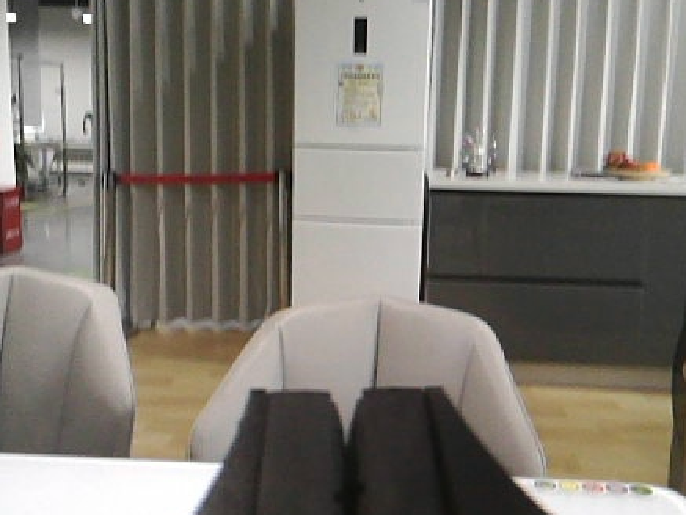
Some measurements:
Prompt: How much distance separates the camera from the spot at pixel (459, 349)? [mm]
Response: Maybe 1113 millimetres.

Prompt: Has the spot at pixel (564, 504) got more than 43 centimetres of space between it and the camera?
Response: yes

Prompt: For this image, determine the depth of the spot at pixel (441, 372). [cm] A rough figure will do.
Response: About 111 centimetres.

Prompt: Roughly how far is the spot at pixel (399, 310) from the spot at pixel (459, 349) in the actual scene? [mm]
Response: Roughly 113 millimetres.

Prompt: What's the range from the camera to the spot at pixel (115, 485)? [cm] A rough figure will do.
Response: It's about 92 centimetres away.

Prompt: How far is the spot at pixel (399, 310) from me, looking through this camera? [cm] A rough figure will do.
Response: 117 centimetres.

